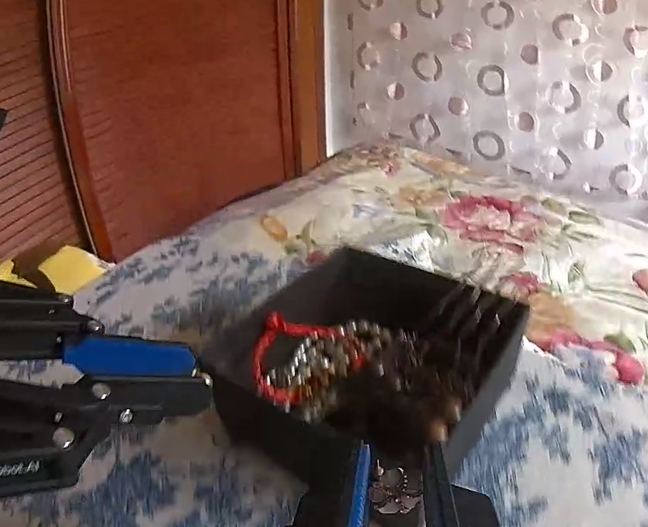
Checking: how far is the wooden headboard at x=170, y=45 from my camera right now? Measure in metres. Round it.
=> 0.93 m.
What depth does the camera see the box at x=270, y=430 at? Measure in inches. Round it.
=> 7 in.
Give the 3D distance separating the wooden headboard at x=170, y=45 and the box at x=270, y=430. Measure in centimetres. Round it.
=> 103 cm.
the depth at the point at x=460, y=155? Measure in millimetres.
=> 2022 mm.
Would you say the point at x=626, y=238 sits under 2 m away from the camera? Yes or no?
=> Yes.
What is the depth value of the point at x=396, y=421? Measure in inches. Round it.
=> 8 in.
